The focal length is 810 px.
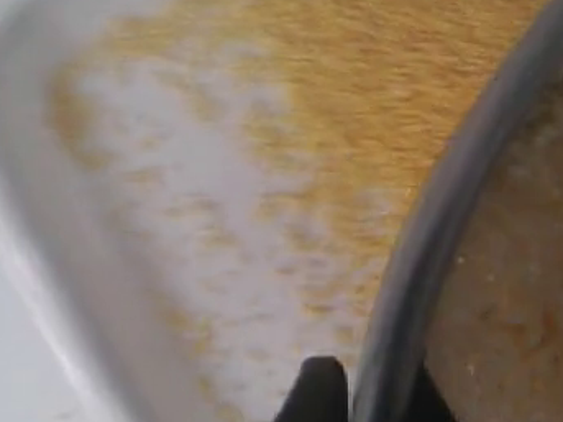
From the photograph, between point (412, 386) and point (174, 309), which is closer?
point (412, 386)

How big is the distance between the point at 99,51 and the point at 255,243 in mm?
55

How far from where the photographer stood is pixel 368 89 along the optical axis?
186 mm

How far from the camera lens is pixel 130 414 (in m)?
0.184

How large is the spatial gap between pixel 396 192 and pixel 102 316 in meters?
0.072

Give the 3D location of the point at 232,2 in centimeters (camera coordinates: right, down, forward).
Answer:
(-1.1, -4.7, 18.4)

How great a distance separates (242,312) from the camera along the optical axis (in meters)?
0.188

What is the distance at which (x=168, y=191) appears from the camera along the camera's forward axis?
186mm

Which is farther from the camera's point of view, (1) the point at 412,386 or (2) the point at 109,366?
(2) the point at 109,366

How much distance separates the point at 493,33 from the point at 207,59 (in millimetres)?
67

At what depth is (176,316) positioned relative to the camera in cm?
18.8

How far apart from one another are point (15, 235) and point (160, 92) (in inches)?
1.73

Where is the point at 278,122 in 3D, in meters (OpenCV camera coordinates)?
(-0.001, -0.020, 0.186)

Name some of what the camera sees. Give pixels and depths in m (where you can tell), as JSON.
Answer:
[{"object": "sieve wall", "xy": [485, 158]}, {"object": "tray", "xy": [43, 189], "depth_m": 0.183}]

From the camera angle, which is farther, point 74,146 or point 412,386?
point 74,146

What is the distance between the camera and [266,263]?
0.614 feet

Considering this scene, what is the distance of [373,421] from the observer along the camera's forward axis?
0.095 metres

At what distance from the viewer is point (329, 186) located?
0.187 m
